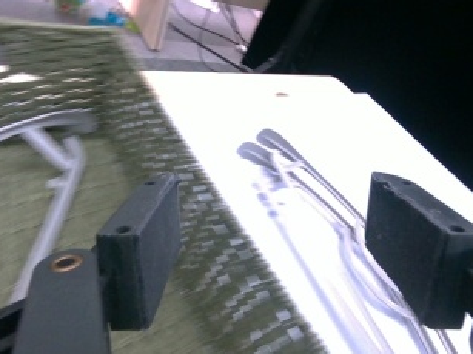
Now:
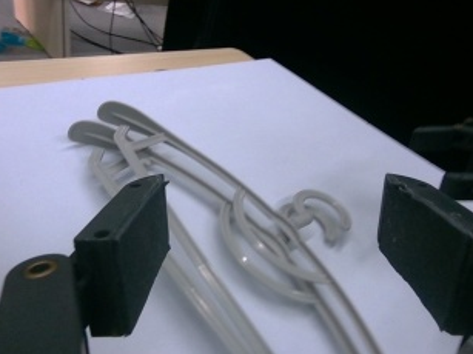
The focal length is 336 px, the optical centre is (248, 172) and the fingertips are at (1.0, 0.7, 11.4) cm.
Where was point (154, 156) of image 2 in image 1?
[297, 179]
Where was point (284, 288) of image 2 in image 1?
[386, 301]
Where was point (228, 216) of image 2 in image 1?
[350, 239]
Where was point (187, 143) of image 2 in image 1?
[318, 172]
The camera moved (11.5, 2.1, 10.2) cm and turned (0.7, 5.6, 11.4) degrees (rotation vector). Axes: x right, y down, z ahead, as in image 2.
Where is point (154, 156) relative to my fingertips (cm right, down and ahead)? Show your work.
Same point in image 1: (297, 179)
Lens distortion: small
Without the rotation = (297, 179) rotated by (-0.7, -5.6, -11.4) degrees = (265, 177)
Parallax in x = 265 - 154 = 111 px
Pixels from centre = 265 - 248 = 17 px
Depth = (focal length * move right - pixels from centre * move ahead) / parallax = (336 * 11.5 - 17 * 10.2) / 111 = (3864 - 173.4) / 111 = 3690.6 / 111 = 33.2 cm
Right of the camera = (x - centre x) * depth / focal length = (154 - 248) * 33.2 / 336 = -9.3 cm
Down from the camera = (y - centre y) * depth / focal length = (156 - 172) * 33.2 / 336 = -1.6 cm
Offset = (right, down, depth) - fingertips = (-9.3, -1.6, 33.2) - (1.0, 0.7, 11.4) = (-10.3, -2.3, 21.8) cm
Between the fingers? no
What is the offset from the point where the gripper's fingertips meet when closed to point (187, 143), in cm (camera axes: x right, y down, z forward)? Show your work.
Same point in image 1: (318, 172)
Lens distortion: small
Without the rotation = (318, 172) rotated by (-0.7, -5.6, -11.4) degrees = (284, 166)
Parallax in x = 284 - 187 = 97 px
Pixels from centre = 284 - 248 = 36 px
Depth = (focal length * move right - pixels from centre * move ahead) / parallax = (336 * 11.5 - 36 * 10.2) / 97 = (3864 - 367.2) / 97 = 3496.8 / 97 = 36.0 cm
Right of the camera = (x - centre x) * depth / focal length = (187 - 248) * 36.0 / 336 = -6.5 cm
Down from the camera = (y - centre y) * depth / focal length = (143 - 172) * 36.0 / 336 = -3.1 cm
Offset = (right, down, depth) - fingertips = (-6.5, -3.1, 36.0) - (1.0, 0.7, 11.4) = (-7.5, -3.8, 24.6) cm
Between the fingers? no
